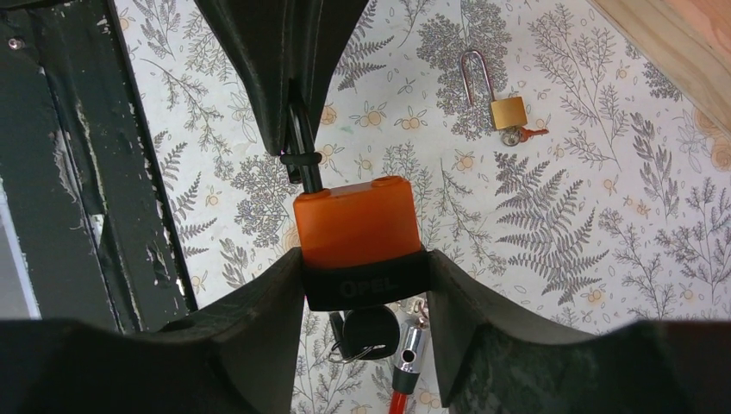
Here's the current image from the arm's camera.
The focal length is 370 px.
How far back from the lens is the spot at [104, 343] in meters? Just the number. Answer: 0.038
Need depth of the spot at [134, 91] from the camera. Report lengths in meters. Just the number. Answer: 0.325
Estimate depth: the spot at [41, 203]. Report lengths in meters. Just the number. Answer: 0.317
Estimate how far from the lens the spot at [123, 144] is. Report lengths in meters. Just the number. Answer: 0.324
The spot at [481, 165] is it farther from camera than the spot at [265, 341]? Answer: Yes
